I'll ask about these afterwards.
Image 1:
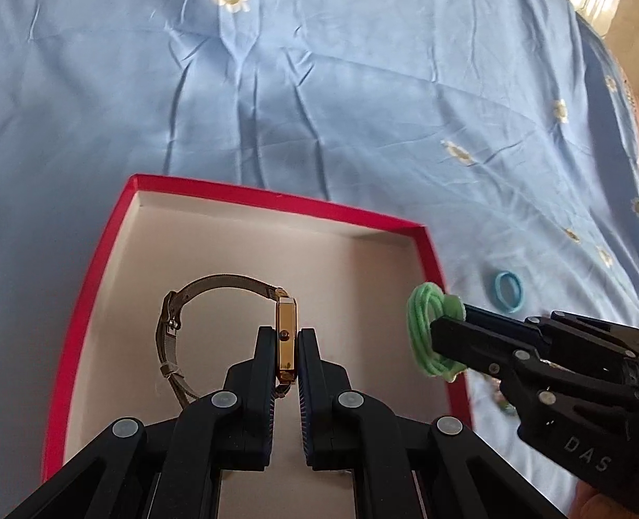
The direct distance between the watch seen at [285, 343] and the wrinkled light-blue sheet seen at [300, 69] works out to 32.1 cm.
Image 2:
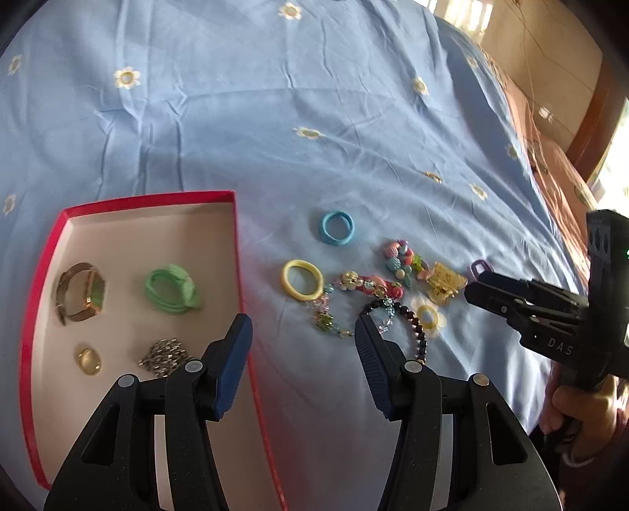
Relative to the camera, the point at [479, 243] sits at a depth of 26.9 cm.
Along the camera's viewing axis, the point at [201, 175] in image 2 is 26.2 cm out.
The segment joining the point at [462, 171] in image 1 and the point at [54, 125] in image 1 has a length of 44.4 cm.
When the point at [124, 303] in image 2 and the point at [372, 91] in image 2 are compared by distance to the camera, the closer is the point at [124, 303] in image 2.
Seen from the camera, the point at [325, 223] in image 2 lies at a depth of 24.9 cm.
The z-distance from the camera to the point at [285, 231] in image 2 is 24.3 cm.
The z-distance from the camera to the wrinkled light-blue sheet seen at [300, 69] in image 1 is 31.9 cm.
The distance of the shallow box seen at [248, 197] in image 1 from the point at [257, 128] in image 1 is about 12.3 cm.
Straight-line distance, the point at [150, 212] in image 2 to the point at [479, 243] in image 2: 40.3 cm.
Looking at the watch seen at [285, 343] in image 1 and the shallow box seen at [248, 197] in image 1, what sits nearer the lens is the watch.
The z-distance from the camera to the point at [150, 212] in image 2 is 21.1 cm.
